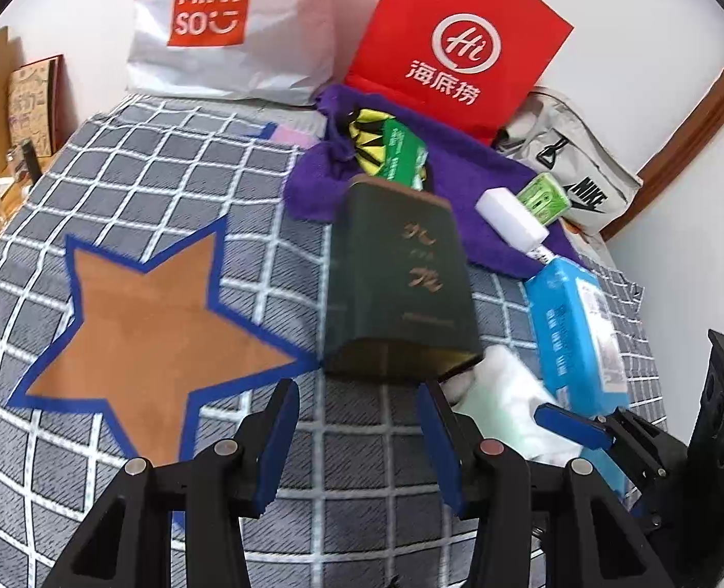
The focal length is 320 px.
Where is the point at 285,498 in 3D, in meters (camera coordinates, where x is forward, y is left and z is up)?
(0.137, 0.040, -0.107)

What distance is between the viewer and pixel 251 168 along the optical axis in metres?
0.246

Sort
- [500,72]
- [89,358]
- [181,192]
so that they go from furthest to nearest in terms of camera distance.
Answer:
[500,72] → [181,192] → [89,358]

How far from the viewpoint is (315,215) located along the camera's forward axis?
232mm

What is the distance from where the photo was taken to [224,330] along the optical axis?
0.171 meters

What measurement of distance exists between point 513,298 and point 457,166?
199 millimetres

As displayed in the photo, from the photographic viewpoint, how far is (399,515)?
0.496ft

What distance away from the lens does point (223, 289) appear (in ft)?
0.597

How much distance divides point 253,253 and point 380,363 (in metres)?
0.110

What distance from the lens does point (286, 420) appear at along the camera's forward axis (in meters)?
0.095

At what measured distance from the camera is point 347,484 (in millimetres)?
152

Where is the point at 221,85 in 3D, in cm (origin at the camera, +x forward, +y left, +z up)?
(26.0, 14.9, 22.6)

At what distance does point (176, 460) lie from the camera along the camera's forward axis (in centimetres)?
12.5

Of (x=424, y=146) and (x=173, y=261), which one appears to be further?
(x=424, y=146)

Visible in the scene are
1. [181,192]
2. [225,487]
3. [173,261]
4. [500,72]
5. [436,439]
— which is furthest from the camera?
[500,72]

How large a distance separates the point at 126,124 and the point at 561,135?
569 mm

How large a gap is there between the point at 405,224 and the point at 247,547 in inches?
8.00

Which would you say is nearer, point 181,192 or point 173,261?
point 173,261

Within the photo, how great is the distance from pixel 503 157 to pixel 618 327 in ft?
1.064

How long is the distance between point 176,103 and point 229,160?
0.419 feet

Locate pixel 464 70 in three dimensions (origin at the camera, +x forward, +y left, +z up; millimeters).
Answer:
(306, -128, 281)

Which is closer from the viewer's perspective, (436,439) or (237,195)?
(436,439)

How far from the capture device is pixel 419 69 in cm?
31.3
